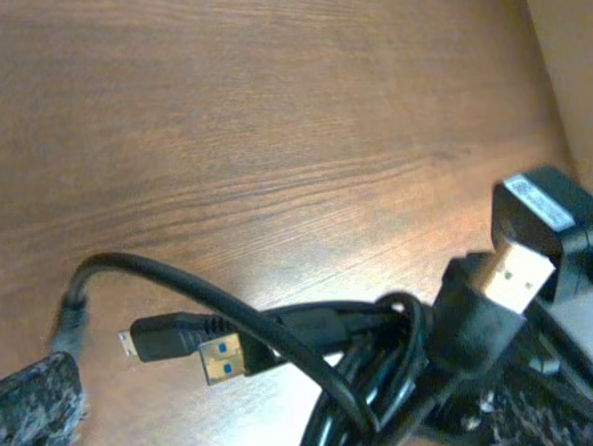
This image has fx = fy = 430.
The range from the camera to the wider gold-tipped plug at pixel 224,358 is 7 inches.
The wider gold-tipped plug at pixel 224,358 is positioned to the gripper's left.
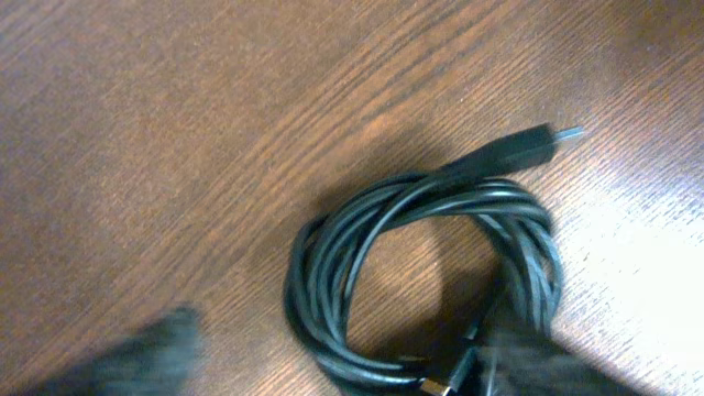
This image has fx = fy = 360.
The range from the camera to the silver-tipped plug at pixel 538,143 is 6 inches.
The silver-tipped plug at pixel 538,143 is positioned to the gripper's right.
